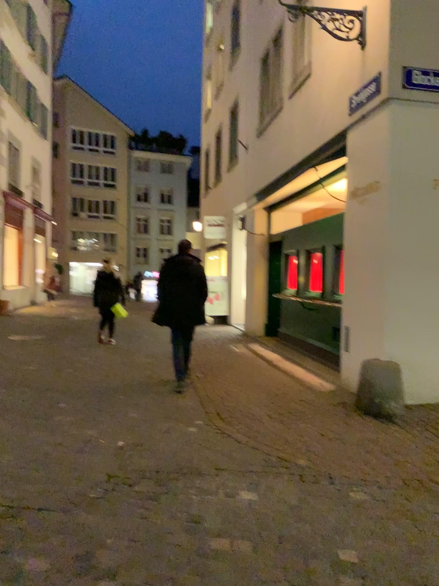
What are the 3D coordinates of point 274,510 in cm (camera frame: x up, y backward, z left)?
(-122, -265, -30)

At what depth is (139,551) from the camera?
7.29ft

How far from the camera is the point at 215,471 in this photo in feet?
10.3

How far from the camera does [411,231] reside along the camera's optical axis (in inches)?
187

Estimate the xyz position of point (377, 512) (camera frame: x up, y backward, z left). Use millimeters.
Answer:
(-1247, -2686, -876)

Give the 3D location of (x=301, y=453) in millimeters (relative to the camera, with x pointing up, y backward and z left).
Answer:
(-1201, -3508, -600)

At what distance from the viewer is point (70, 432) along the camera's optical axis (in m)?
3.74

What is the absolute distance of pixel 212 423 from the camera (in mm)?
4160

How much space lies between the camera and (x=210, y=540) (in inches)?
91.8

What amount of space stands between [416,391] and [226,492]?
8.68 ft

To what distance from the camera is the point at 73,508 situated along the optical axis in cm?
258

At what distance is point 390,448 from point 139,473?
1903 mm

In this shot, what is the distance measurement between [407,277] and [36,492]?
12.2ft

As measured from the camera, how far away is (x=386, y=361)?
15.9 ft

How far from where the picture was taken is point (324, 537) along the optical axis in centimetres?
240
